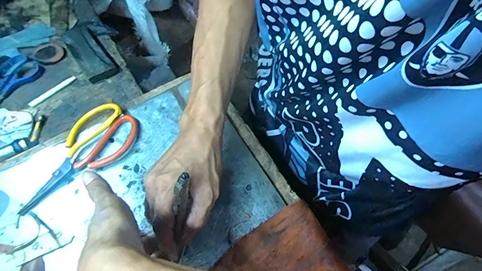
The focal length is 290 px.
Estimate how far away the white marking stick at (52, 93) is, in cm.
51.6
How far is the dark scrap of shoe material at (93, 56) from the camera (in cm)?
56.5
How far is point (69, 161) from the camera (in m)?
0.402
